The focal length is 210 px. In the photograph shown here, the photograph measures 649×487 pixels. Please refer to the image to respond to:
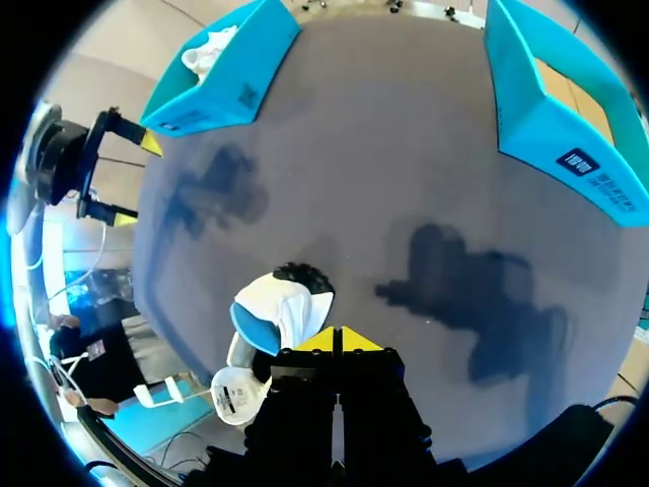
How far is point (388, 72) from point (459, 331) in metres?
0.40

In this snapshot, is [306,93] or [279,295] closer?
[279,295]

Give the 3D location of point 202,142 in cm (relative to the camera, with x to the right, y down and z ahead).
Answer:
(-31.6, -24.8, 37.5)

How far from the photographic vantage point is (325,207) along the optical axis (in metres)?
0.29

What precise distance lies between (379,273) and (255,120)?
1.140 feet

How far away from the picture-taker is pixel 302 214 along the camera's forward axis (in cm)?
29.8

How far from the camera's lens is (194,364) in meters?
0.42

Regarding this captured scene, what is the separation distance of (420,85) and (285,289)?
34.2 cm

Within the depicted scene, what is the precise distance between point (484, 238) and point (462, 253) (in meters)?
0.04

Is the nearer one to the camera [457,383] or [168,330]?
[457,383]

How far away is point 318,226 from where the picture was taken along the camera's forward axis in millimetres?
291

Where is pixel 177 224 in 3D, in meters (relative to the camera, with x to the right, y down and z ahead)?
(-0.386, -0.060, 0.404)

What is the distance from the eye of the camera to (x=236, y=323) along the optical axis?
6.90 inches

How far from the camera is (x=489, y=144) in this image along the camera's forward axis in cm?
21.2

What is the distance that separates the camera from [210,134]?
365 millimetres

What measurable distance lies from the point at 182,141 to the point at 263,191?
0.38m

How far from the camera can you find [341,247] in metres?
0.28

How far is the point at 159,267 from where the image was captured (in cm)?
44.8

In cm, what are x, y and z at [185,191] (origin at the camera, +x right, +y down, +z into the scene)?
(-36.1, -13.7, 39.3)

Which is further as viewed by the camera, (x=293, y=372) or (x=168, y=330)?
(x=168, y=330)

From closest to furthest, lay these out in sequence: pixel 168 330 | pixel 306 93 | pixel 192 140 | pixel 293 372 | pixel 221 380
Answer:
1. pixel 293 372
2. pixel 221 380
3. pixel 306 93
4. pixel 192 140
5. pixel 168 330

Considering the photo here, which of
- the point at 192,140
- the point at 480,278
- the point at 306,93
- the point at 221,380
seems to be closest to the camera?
the point at 221,380

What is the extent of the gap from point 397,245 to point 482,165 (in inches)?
6.35
